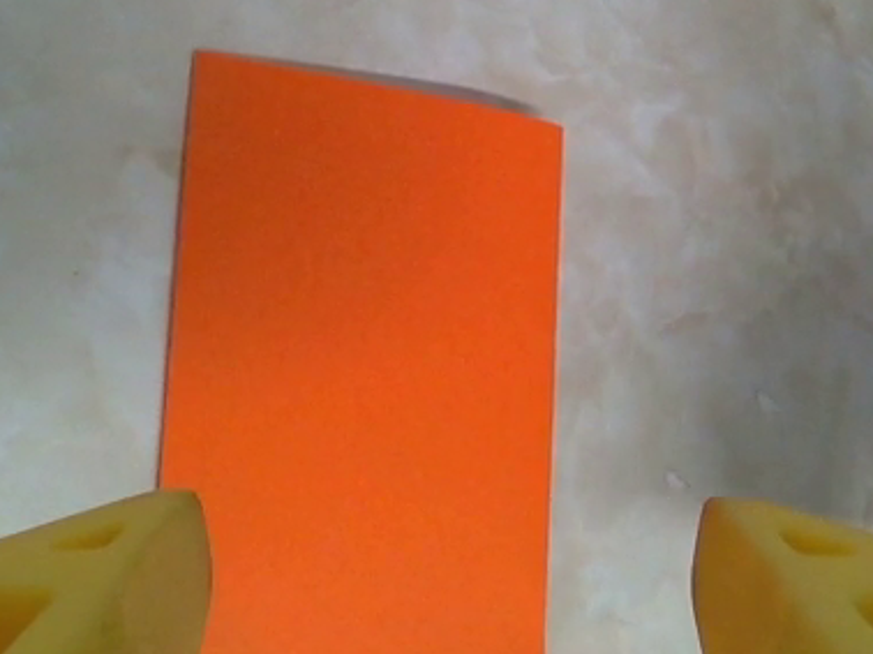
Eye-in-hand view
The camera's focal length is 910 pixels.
Do we move right or left to line up with the partly orange-red paper sheet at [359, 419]? Answer in JSON.
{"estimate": "left"}
How far forward along the gripper's pointing direction does the partly orange-red paper sheet sit relative to the gripper's fingertips? (Unit: cm) Answer in JSON.
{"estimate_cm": 9.0}
